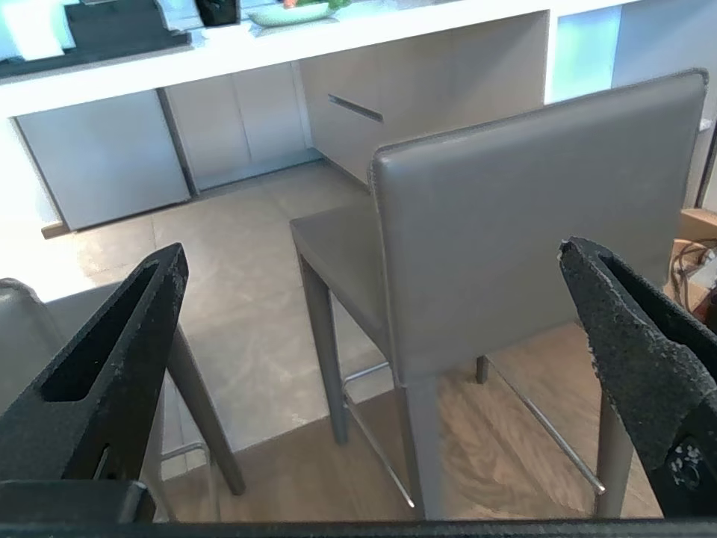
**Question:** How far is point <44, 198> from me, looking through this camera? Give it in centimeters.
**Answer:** 231.1 centimeters

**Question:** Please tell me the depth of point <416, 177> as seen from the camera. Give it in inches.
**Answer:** 16.4 inches

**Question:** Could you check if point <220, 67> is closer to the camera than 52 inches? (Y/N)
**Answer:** Y

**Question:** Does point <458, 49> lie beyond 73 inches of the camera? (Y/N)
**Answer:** N

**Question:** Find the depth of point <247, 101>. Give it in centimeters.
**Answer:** 256.1 centimeters

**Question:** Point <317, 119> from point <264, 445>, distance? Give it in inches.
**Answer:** 74.2 inches

